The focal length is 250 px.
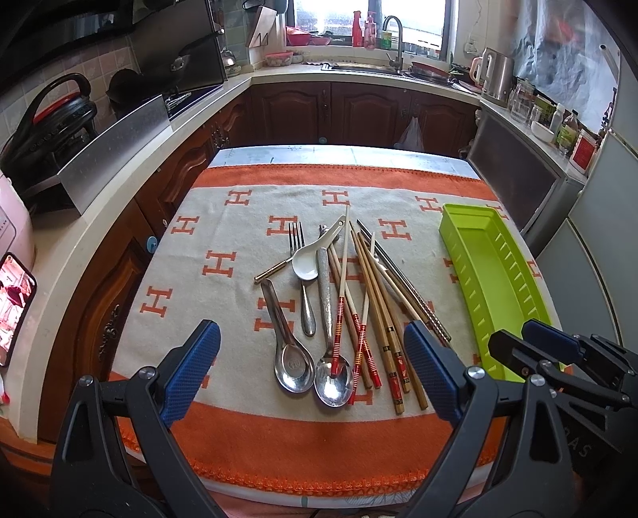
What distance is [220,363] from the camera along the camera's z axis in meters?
0.241

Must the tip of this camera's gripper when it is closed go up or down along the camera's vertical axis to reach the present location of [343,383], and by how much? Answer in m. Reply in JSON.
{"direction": "down", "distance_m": 0.100}

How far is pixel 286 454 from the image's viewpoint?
0.178 meters

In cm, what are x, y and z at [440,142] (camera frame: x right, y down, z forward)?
(63.8, -54.5, 102.5)

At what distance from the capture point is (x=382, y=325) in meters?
0.259

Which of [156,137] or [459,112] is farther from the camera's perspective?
[459,112]

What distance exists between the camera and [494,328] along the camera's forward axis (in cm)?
21.0

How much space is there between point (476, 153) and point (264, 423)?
50.77 inches

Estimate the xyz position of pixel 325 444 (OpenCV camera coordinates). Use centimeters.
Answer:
(1.3, 19.1, 18.6)

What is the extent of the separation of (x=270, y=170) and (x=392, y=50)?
1344 mm

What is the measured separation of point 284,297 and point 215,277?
0.335 feet

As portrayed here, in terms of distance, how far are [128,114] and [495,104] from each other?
1452 millimetres

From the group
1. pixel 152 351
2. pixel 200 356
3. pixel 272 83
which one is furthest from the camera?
pixel 272 83

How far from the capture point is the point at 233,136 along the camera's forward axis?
0.827 metres

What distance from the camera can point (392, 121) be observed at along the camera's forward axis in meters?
0.985

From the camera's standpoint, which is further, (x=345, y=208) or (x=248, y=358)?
(x=345, y=208)

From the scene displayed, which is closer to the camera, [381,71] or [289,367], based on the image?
[289,367]

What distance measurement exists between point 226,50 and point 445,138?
3.861ft

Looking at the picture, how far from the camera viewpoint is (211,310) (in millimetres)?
285

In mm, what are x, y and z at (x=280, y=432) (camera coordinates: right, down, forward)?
(-32, 182, 194)

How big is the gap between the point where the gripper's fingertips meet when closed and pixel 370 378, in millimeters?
154

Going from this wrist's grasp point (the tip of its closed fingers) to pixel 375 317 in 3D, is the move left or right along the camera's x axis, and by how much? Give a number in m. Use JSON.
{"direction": "right", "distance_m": 0.072}

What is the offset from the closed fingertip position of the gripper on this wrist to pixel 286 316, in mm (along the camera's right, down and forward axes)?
(-31, 44, 151)

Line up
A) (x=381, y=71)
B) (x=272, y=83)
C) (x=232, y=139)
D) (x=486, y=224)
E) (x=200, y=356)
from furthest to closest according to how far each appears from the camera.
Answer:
(x=381, y=71), (x=272, y=83), (x=232, y=139), (x=486, y=224), (x=200, y=356)

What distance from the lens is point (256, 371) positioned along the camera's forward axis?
0.237 meters

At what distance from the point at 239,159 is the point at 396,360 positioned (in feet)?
1.698

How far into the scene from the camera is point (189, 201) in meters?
0.428
